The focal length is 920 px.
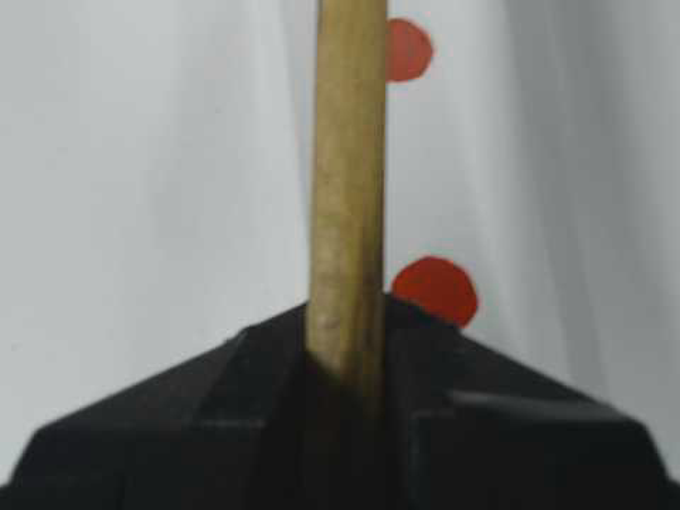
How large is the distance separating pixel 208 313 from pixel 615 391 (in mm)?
108

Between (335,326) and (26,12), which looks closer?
(335,326)

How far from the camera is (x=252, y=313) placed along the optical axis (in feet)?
0.81

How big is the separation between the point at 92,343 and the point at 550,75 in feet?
0.47

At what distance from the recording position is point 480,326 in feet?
0.75

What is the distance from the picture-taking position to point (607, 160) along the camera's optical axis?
0.807 ft

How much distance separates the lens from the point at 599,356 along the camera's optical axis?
0.23 metres

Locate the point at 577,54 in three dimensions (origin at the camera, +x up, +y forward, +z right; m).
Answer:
(0.055, 0.253, 0.065)

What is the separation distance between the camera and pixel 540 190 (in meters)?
0.24

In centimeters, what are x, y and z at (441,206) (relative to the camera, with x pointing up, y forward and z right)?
(1.2, 23.4, 2.6)

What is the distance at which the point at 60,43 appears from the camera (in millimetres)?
268

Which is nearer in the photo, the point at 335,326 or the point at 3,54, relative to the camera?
the point at 335,326

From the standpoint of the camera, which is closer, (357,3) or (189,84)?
(357,3)

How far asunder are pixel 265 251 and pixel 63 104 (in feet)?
0.24

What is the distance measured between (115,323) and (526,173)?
117 millimetres

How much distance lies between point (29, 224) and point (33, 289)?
19 mm

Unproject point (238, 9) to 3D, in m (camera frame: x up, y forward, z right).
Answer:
(0.070, 0.266, -0.029)

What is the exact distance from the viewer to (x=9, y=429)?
244mm

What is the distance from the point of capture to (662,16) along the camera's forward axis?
0.832ft

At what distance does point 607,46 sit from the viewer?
25.3 cm

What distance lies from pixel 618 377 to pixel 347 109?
13.9cm
